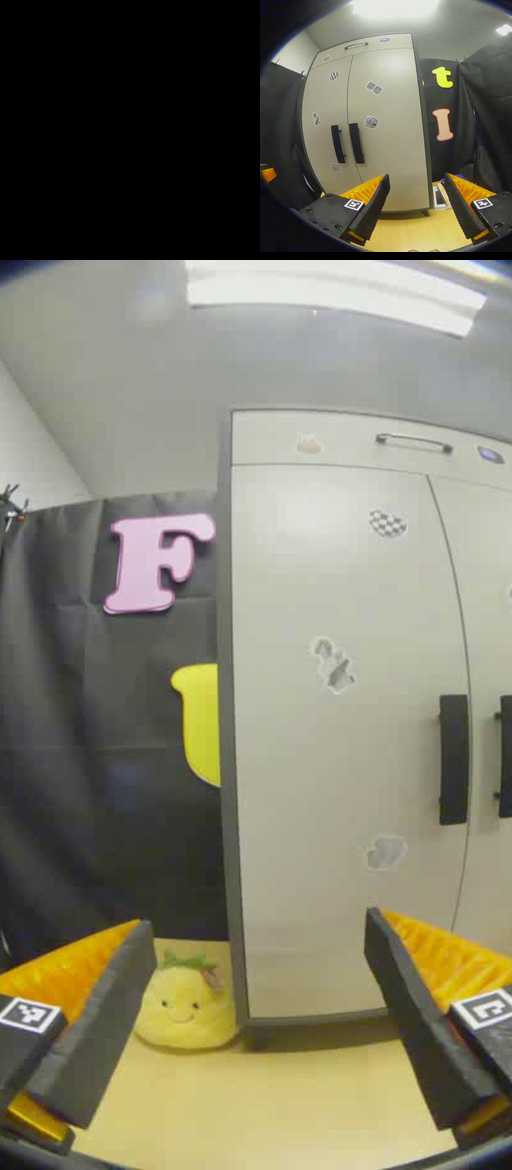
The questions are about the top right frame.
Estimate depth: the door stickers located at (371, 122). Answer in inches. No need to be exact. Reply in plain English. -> In camera coordinates, the door stickers located at (371, 122) has a depth of 14 inches.
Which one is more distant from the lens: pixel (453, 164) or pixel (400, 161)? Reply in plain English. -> Between pixel (453, 164) and pixel (400, 161), the more distant from the lens is pixel (453, 164).
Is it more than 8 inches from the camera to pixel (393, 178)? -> Yes.
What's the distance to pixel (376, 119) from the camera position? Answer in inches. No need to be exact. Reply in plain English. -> In this image, the depth of pixel (376, 119) is roughly 14 inches.
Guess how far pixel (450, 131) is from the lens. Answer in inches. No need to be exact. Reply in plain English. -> Pixel (450, 131) lies at roughly 34 inches from the camera.
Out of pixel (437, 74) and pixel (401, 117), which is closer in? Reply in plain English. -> Comparing pixel (437, 74) with pixel (401, 117), the nearer to the camera is pixel (401, 117).
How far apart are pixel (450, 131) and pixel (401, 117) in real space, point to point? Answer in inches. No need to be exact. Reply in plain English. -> Measured point to point, pixel (450, 131) and pixel (401, 117) are 29 inches apart.
